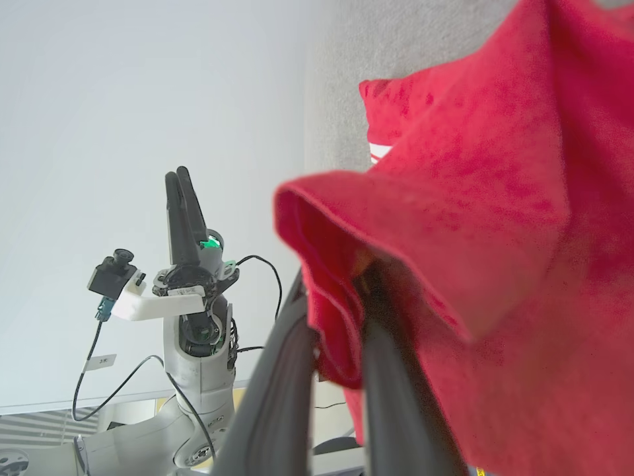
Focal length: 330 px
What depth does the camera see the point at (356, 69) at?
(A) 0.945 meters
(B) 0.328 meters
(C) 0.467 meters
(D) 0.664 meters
(B)
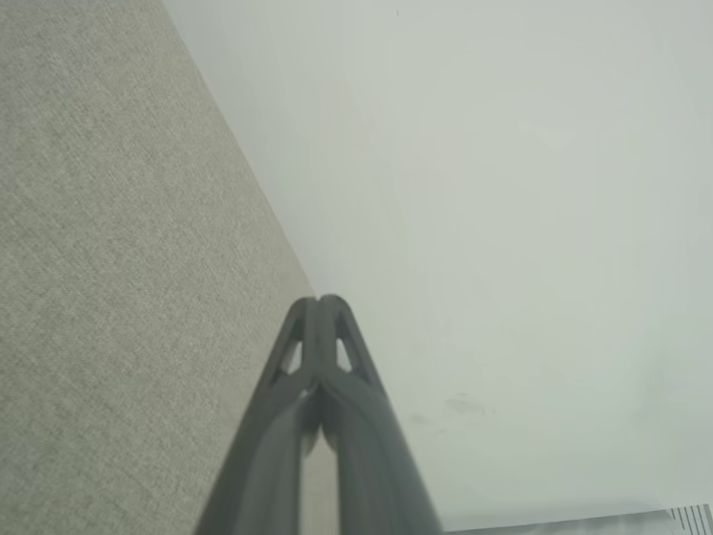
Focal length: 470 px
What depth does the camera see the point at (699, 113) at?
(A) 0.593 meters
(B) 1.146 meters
(A)
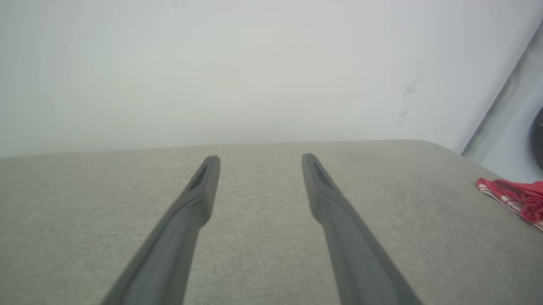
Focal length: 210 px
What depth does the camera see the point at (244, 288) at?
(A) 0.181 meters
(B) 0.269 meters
(A)
